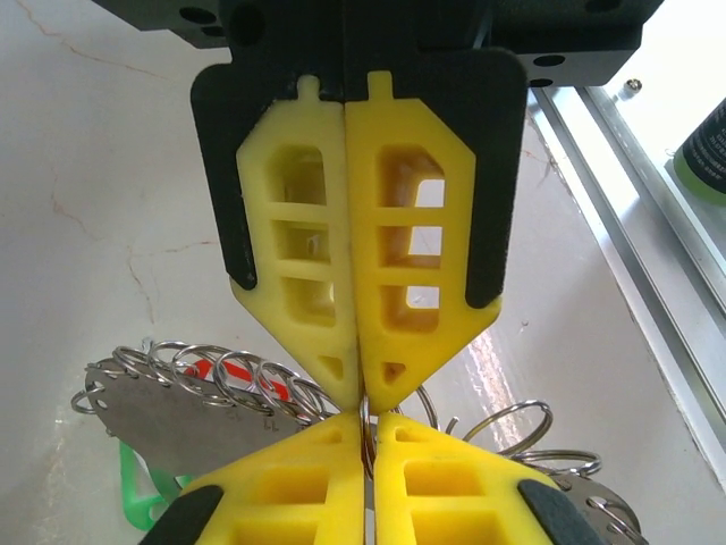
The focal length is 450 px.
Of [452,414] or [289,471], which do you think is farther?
[452,414]

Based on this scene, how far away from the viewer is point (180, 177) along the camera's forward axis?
0.751ft

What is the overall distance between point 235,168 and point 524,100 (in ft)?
0.152

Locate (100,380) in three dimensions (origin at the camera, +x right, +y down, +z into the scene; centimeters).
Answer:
(-7.3, 3.0, 12.3)

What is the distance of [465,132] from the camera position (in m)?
0.064

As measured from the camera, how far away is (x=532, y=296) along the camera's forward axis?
211mm

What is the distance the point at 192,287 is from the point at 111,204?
0.064 meters

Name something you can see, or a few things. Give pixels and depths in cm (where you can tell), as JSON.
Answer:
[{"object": "thin silvery keyring", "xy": [368, 428]}, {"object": "flat metal plate", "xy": [171, 421], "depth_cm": 12.4}]

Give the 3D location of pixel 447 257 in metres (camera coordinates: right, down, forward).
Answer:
(0.014, -0.002, 0.073)

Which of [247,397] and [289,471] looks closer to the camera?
[289,471]

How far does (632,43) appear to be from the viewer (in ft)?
0.295

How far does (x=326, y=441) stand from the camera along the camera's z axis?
7.9 centimetres

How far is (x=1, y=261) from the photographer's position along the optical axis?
0.199 meters

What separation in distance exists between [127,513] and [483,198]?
0.160m

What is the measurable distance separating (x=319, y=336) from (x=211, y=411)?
0.051m

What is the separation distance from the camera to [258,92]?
6.9cm

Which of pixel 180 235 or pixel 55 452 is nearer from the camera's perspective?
pixel 55 452

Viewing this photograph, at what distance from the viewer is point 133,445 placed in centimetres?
13.5
